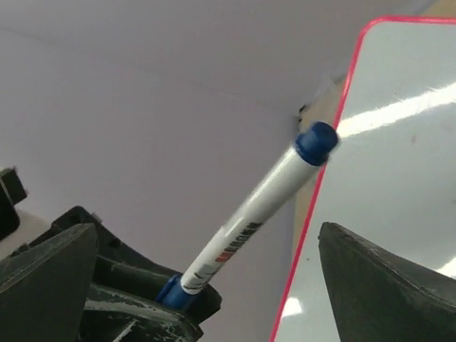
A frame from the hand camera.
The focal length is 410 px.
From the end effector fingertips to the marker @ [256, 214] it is 26 mm.
